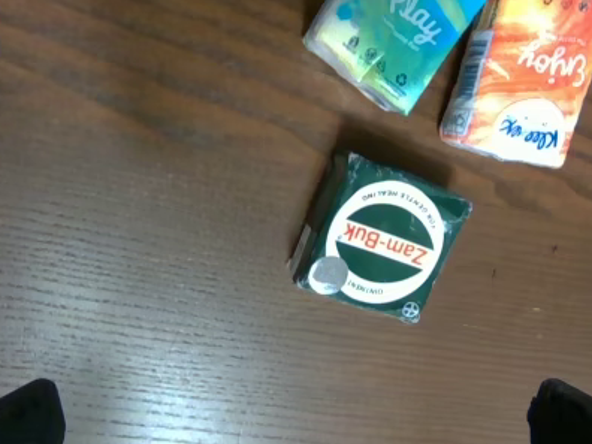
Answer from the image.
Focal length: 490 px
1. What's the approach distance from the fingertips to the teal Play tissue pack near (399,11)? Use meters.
0.130 m.
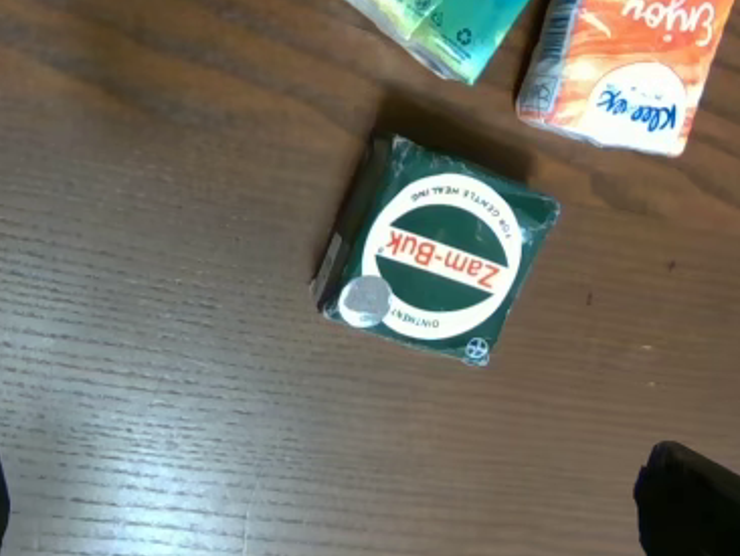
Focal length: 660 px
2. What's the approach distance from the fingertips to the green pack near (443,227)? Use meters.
0.117 m.
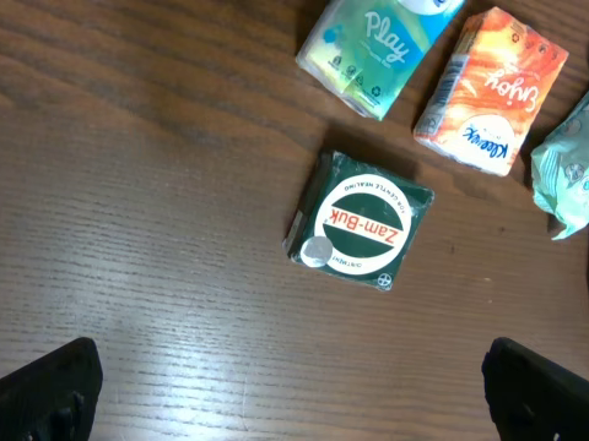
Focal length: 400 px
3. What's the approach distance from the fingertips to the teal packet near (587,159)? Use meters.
0.144 m.
